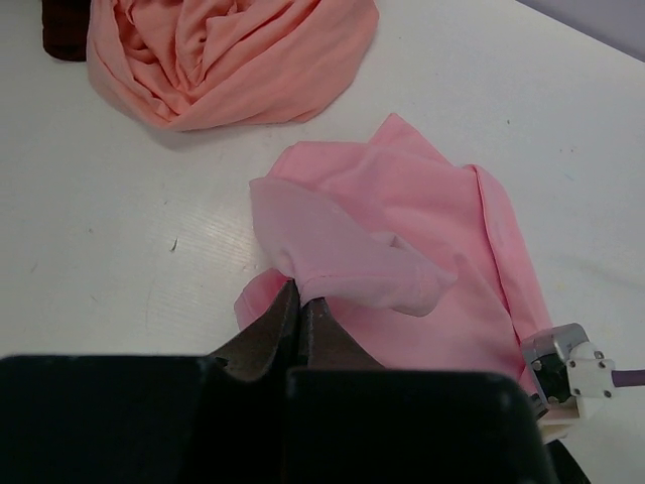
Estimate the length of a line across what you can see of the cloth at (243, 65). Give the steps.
Physical size ≈ 23.8 cm
Endpoints: (88, 65), (358, 65)
Size in the image = 358 - 88 = 270 px
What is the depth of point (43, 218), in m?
0.330
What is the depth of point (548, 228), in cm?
41.5
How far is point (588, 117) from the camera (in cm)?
44.2
